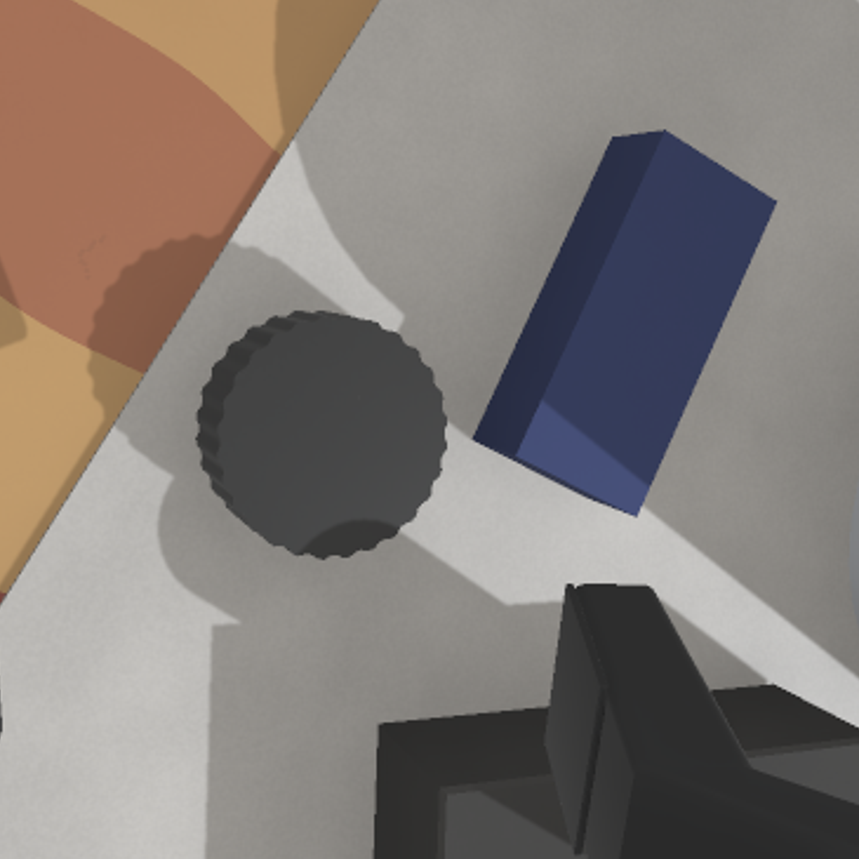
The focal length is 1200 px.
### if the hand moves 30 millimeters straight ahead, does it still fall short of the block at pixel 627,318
Yep

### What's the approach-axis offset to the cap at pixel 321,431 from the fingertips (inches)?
Still 1.7 inches.

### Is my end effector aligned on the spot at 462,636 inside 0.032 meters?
Nope

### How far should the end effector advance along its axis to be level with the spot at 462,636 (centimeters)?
5.0 centimeters or so.

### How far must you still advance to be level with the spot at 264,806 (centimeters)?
The spot at 264,806: 3.2 centimeters.

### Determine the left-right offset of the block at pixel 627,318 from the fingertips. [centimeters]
For the block at pixel 627,318: 5.5 centimeters right.

